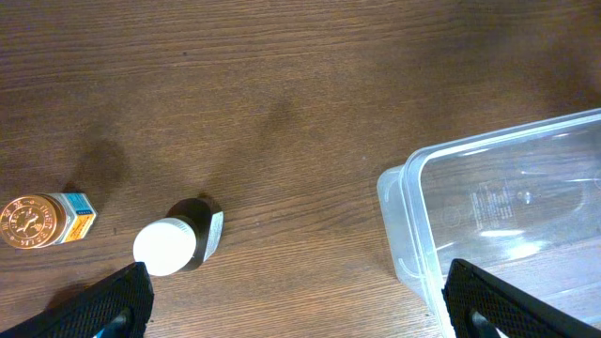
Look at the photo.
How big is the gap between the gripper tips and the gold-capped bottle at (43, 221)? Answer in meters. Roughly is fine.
About 0.22 m
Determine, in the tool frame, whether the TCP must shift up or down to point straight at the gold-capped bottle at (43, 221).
Down
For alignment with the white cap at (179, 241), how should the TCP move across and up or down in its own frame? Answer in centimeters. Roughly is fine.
Left 7 cm and down 4 cm
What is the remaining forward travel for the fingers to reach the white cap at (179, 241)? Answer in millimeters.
About 62 mm
